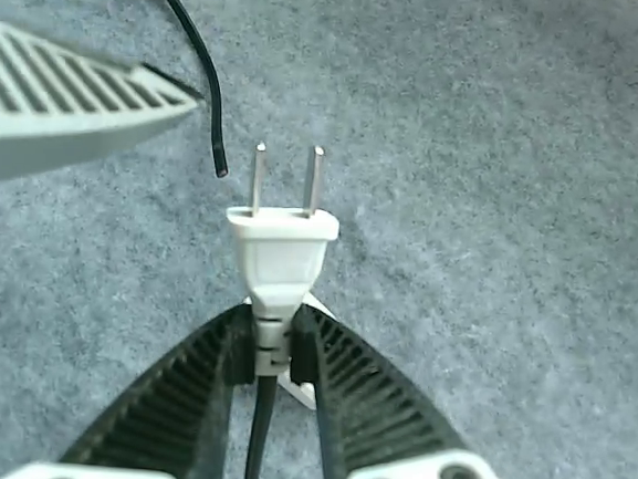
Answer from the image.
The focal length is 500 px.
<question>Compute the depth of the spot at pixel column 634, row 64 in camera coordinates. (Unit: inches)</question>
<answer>Approx. 14.0 inches.</answer>
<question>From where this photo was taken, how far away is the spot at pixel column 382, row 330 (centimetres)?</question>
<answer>Approx. 22.6 centimetres.</answer>
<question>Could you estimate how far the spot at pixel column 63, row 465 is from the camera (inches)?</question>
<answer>Approx. 3.0 inches.</answer>
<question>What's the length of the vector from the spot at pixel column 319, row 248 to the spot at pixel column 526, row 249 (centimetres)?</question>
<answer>Approx. 18.7 centimetres.</answer>
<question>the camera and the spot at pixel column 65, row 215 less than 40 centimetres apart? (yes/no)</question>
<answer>Yes.</answer>
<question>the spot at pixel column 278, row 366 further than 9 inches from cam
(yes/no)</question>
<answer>No.</answer>
